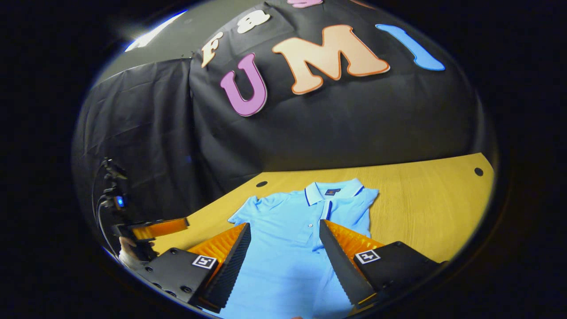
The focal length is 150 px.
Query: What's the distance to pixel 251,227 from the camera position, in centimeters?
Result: 31.5 cm.
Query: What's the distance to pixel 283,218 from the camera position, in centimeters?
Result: 33.2 cm.
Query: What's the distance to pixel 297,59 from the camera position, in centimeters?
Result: 37.4 cm.
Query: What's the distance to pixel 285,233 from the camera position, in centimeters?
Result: 26.8 cm.
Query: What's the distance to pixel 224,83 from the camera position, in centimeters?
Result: 56.1 cm.
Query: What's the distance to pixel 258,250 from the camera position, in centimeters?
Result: 22.6 cm.
